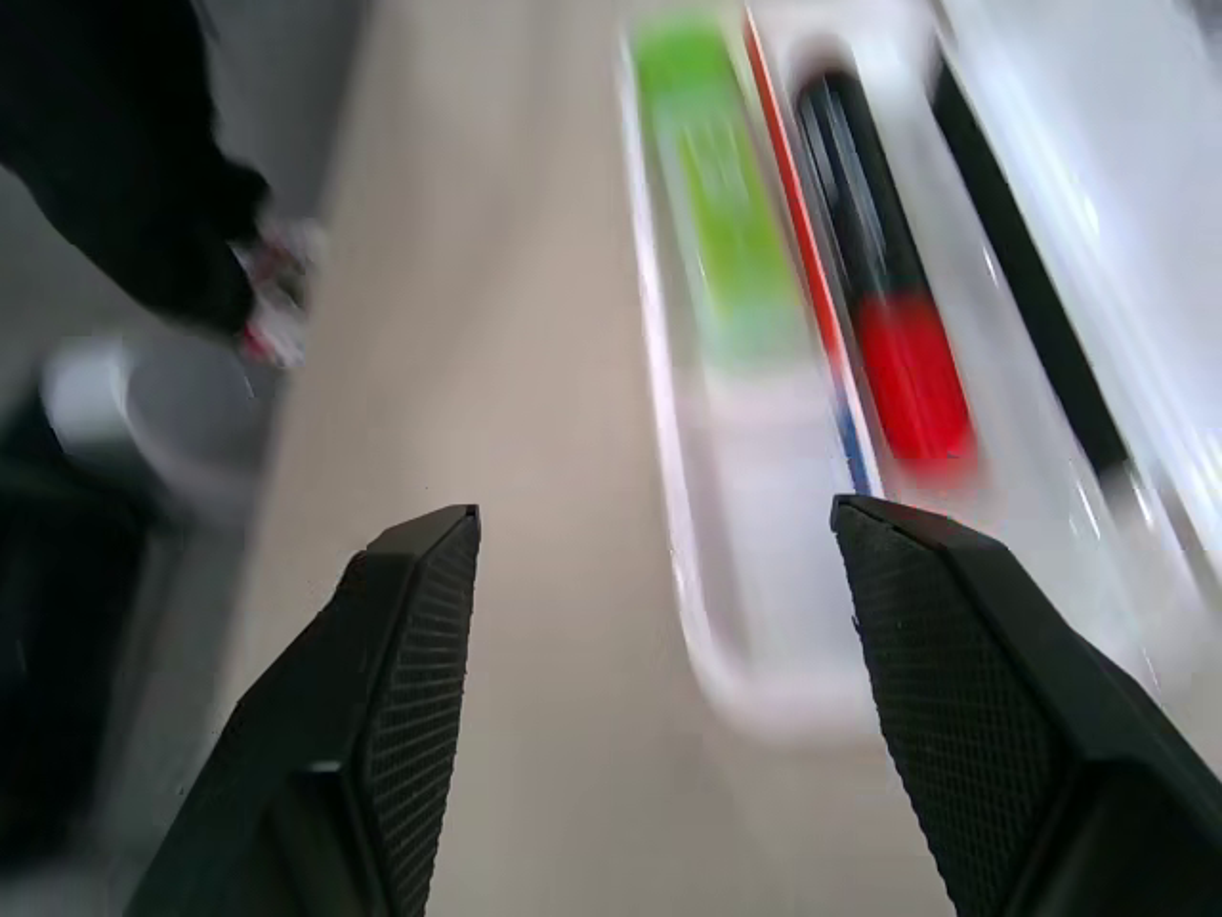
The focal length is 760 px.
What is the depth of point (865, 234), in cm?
16.8
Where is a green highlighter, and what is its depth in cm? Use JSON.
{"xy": [753, 329], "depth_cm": 17.3}
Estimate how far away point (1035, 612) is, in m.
0.067
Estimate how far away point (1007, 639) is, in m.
0.064
